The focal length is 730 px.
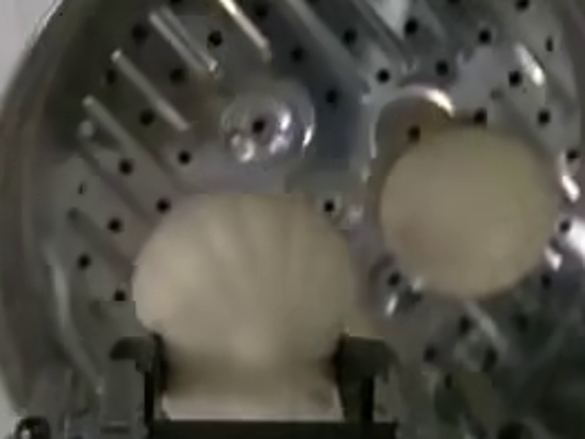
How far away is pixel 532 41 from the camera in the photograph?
34.6cm

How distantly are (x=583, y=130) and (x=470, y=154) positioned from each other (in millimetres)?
74

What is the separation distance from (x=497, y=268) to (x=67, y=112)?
203mm

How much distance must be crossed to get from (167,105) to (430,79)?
0.122m

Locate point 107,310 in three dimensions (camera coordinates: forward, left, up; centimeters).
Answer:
(35.0, 9.0, -4.4)

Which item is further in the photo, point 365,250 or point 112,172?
point 365,250

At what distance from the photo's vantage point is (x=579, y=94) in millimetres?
359

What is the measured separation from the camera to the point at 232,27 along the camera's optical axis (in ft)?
1.042

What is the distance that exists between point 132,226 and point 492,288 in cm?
16.8

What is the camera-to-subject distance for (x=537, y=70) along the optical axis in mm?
351

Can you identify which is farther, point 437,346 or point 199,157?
point 437,346

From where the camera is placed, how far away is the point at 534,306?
0.391 meters

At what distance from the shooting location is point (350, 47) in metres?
0.330

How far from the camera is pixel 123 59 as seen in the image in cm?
31.4

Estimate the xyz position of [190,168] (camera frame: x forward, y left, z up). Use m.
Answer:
(0.335, 0.048, 0.024)

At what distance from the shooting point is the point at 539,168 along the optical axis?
0.336 meters

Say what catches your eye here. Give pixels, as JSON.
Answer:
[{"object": "held baozi", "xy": [248, 290]}]

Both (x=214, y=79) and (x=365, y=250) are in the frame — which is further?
(x=365, y=250)
